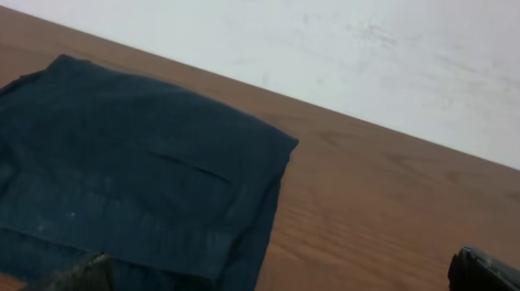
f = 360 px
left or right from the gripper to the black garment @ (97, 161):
left
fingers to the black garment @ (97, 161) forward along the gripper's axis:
17.4 cm
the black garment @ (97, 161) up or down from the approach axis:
down
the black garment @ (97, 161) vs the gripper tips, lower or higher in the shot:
higher
